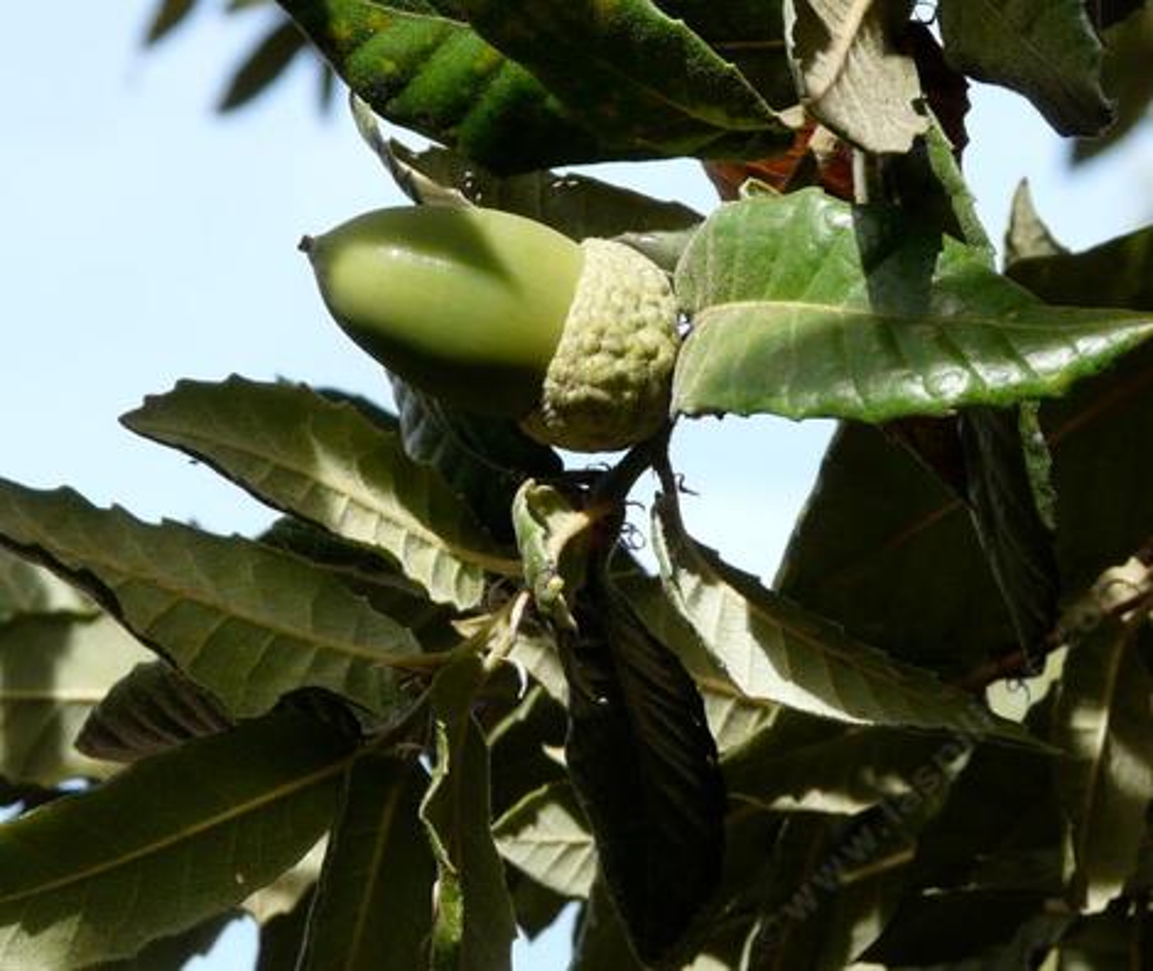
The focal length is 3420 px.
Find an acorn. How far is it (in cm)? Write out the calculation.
Location: (509, 319)
Opposite edges: (302, 246), (670, 378)
Apparent size = sqrt((670 - 302)**2 + (378 - 246)**2) = 391 px
Physical size ~ 3.4 cm
Depth = focal length * physical size / apparent size = 3420 * 3.4 / 391 = 29.7 cm
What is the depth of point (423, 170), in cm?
32.1
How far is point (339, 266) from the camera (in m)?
0.30
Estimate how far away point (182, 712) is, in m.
0.32
